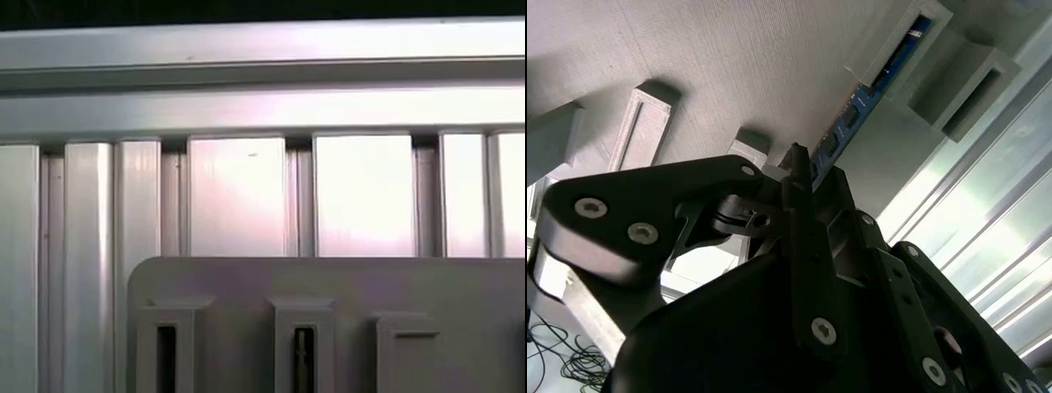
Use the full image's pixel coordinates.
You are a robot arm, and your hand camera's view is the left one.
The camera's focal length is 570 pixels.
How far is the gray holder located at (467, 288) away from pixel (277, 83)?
~8.7 centimetres

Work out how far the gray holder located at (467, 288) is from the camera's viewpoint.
~16.9 centimetres

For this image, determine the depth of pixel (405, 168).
~18.2 centimetres

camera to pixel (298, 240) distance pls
~17.9 centimetres

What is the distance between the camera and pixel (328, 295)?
~16.9 centimetres

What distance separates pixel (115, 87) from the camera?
~18.8 centimetres

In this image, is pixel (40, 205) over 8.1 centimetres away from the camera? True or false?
true

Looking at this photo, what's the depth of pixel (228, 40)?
~18.7 centimetres

